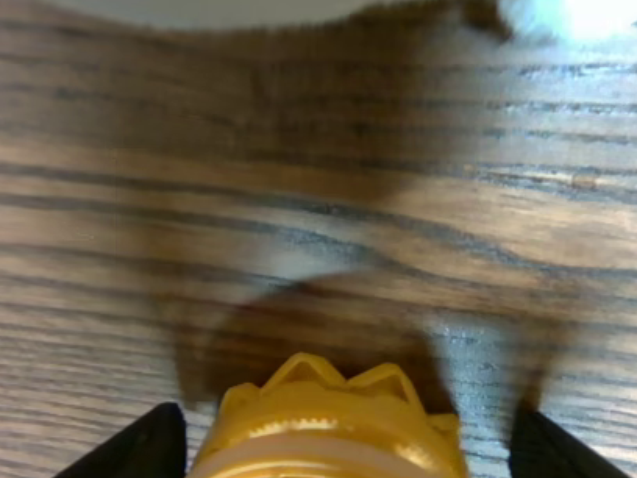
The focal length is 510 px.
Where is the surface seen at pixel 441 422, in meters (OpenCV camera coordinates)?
(0.022, 0.033, 0.091)

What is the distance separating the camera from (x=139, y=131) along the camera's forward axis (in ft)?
0.26

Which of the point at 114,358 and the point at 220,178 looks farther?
the point at 114,358

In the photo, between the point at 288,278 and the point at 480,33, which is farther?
the point at 288,278

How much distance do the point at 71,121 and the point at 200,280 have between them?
3.2 cm

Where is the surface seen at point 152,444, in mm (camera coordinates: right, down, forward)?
(-26, 32, 81)

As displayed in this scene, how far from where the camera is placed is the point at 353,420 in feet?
0.25

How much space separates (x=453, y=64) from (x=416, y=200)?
2.0 cm

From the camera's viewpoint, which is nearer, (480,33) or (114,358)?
(480,33)

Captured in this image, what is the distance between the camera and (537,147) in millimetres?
70

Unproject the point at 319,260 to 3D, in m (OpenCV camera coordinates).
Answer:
(0.000, 0.003, 0.083)

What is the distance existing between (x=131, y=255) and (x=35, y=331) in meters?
0.03

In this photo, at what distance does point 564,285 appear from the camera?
3.08 inches

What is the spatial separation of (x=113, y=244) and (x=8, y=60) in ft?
0.10

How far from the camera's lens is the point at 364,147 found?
74 millimetres

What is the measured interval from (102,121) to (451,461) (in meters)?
0.08

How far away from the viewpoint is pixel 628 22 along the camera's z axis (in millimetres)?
61

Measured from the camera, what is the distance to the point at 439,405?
0.305 feet

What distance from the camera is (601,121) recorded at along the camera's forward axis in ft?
0.22

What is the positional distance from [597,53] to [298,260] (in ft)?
0.17

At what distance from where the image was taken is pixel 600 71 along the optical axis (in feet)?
0.21
